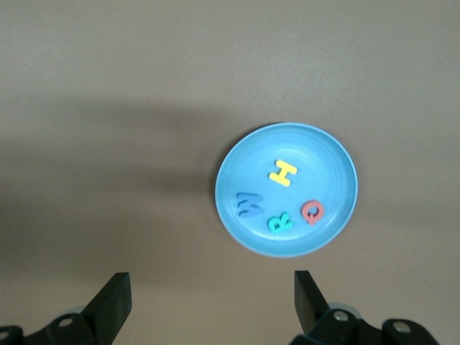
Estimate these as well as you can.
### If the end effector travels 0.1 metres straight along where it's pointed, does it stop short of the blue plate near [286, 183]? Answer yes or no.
Yes.

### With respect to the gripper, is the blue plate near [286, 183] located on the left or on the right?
Right.

